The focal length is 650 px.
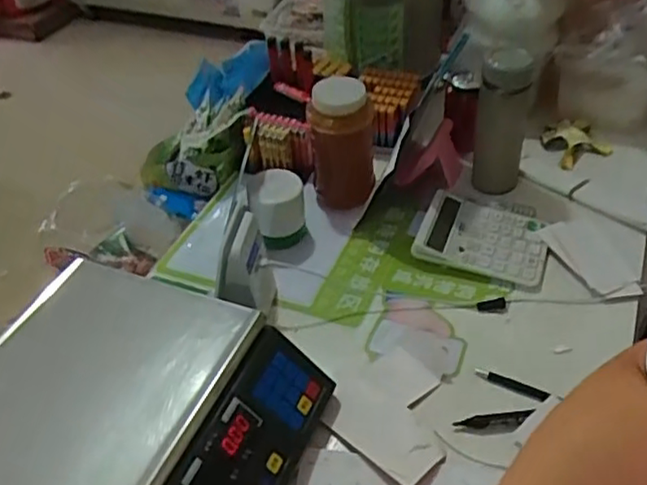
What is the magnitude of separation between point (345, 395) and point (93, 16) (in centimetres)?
234.6

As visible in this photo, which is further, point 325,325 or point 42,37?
point 42,37

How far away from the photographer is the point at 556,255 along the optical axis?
0.834 m

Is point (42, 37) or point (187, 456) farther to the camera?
point (42, 37)

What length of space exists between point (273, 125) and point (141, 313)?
1.228ft

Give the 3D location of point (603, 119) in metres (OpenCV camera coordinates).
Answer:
(0.452, -0.199, 1.030)

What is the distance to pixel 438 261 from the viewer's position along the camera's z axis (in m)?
0.814

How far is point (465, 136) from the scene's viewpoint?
3.605ft

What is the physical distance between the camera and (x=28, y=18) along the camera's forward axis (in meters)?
2.551

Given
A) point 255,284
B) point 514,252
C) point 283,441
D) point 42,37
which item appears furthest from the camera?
point 42,37

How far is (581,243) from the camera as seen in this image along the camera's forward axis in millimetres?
864

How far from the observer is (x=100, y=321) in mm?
639

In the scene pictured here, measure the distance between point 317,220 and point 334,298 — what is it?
4.62 inches

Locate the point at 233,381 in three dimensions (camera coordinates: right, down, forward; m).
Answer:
(-0.084, 0.129, 0.602)

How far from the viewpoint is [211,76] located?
107.4cm

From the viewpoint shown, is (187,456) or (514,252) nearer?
(187,456)

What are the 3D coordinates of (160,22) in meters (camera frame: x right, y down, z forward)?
(-0.613, -0.830, 2.452)

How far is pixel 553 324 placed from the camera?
29.94 inches

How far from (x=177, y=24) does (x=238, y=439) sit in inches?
83.99

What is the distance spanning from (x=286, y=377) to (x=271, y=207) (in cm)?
24.5

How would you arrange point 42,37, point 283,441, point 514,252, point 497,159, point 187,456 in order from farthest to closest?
point 42,37
point 497,159
point 514,252
point 283,441
point 187,456

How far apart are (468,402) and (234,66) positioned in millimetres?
662

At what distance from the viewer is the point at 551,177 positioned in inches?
37.06
